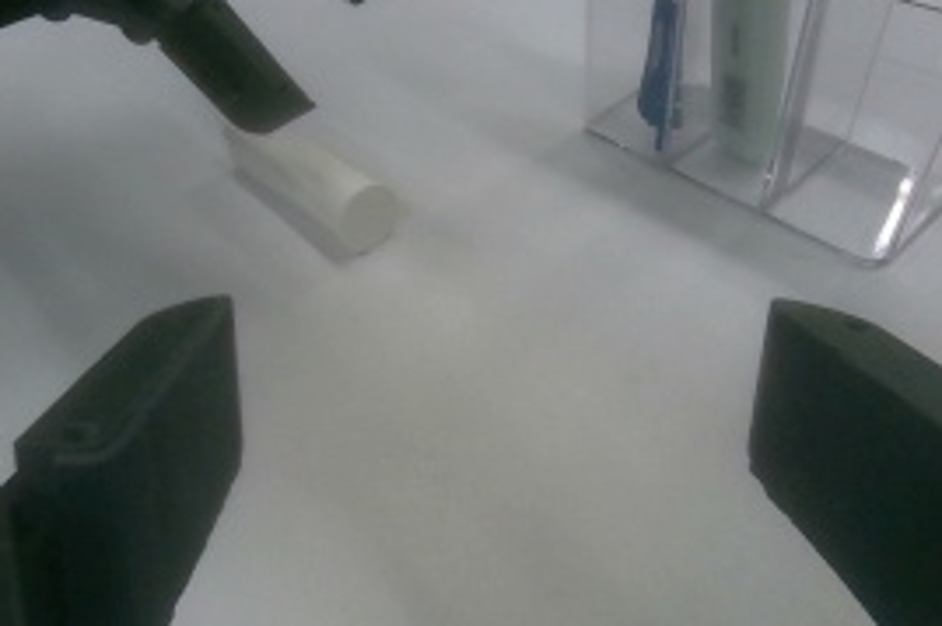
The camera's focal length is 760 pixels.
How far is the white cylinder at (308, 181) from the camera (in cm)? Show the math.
Real size ≈ 2.5 cm
Edges: (291, 205), (331, 152)
Size in the image = √((331 - 291)² + (205 - 152)²) = 66 px
Distance from the camera = focal length × real size / size in the image = 760 × 2.5 / 66 = 28.8 cm
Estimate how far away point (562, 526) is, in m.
0.195
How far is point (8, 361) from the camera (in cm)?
25.8
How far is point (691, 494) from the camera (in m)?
0.197
